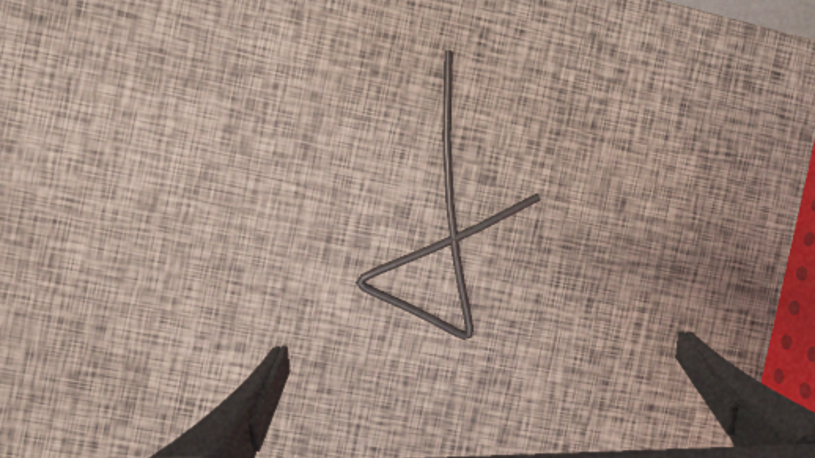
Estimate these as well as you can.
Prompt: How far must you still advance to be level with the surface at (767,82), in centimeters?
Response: about 29.3 cm

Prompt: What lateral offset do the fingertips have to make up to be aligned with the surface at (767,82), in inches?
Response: right by 9.4 in

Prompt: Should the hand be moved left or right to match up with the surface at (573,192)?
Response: right

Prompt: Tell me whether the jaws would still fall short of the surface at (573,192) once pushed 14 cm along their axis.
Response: yep

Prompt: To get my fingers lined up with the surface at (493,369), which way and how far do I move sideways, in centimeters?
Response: right by 3.0 cm

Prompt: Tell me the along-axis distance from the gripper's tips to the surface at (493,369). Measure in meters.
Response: about 0.219 m

